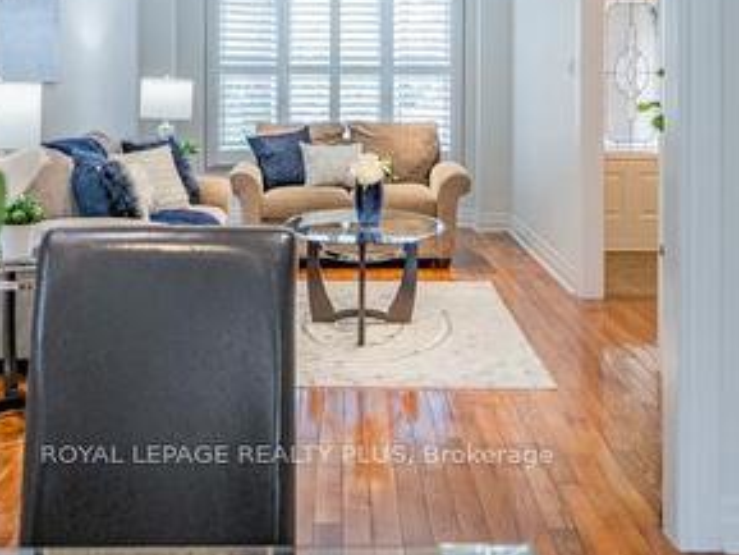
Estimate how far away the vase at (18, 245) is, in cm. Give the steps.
Opposite edges: (0, 242), (37, 242)
True size ≈ 14.2 cm
Size in pixels = 37 - 0 = 37 px
Focal length ≈ 1010 px
Depth = focal length × true size / size in pixels = 1010 × 14.2 / 37 = 387.6 cm
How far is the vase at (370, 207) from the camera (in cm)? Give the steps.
Opposite edges: (368, 184), (368, 227)
True size ≈ 22.0 cm
Size in pixels = 227 - 184 = 43 px
Depth = focal length × true size / size in pixels = 1010 × 22.0 / 43 = 516.7 cm
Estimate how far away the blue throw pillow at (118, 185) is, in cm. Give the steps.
Opposite edges: (114, 159), (125, 217)
True size ≈ 29.2 cm
Size in pixels = √((125 - 114)² + (217 - 159)²) = 59 px
Depth = focal length × true size / size in pixels = 1010 × 29.2 / 59 = 499.9 cm
